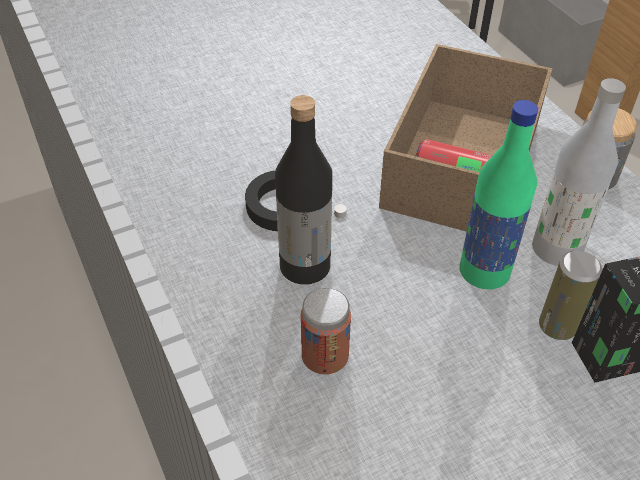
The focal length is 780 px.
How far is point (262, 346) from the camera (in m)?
1.060
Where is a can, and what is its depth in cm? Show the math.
Pixel: (569, 294)
Endpoints: (550, 287), (587, 302)
Apparent size = √((587 − 550)² + (302 − 287)²) = 40 px
Actual size ≈ 5.0 cm
Distance from the camera = focal length × actual size ÷ apparent size = 780 × 5.0 ÷ 40 = 97.5 cm
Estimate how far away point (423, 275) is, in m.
1.146
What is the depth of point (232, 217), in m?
1.225
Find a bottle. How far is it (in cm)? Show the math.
Pixel: (304, 200)
Endpoints: (276, 190), (331, 190)
Apparent size = 331 − 276 = 55 px
Actual size ≈ 7.2 cm
Distance from the camera = focal length × actual size ÷ apparent size = 780 × 7.2 ÷ 55 = 102.1 cm
